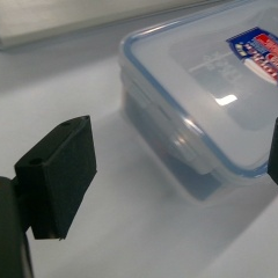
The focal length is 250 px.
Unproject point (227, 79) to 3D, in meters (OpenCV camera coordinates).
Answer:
(0.057, -0.038, 0.155)

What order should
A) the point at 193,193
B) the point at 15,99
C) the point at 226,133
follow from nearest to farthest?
the point at 226,133 < the point at 193,193 < the point at 15,99

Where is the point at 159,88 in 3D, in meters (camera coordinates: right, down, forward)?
(0.012, -0.029, 0.145)

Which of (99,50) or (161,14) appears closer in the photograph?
(99,50)

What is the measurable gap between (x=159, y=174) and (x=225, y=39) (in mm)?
110

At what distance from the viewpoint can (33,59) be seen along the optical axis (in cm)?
23.3

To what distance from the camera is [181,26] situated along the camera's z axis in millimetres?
176

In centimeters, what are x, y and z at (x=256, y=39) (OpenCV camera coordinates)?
(8.9, -7.5, 18.1)

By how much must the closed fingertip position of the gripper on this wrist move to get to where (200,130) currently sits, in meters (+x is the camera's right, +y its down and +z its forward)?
(0.018, 0.000, 0.028)

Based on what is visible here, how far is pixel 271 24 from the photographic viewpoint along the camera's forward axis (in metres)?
0.196

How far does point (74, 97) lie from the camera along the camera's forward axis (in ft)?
0.713

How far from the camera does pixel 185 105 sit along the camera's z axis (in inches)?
5.56

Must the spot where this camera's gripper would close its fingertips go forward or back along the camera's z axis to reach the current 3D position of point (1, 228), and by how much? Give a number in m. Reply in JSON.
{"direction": "back", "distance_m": 0.048}

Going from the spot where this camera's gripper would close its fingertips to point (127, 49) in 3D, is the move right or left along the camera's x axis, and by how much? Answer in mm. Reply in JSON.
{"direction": "left", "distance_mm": 23}

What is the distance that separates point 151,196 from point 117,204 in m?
0.024

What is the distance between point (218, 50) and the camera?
16.8cm

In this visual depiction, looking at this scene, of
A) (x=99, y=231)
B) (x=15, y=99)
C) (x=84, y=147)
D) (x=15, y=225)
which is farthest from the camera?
(x=15, y=99)

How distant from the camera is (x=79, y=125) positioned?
0.097 meters

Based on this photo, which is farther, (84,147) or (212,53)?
(212,53)

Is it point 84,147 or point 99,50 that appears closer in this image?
point 84,147

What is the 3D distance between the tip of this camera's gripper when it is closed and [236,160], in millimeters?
44

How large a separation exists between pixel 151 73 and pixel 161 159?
2.83 inches

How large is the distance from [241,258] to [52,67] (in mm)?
216

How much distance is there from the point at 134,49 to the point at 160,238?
4.84 inches

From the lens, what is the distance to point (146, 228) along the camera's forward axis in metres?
0.167

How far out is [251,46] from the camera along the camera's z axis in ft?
0.576

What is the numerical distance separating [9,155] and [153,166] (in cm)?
10.1
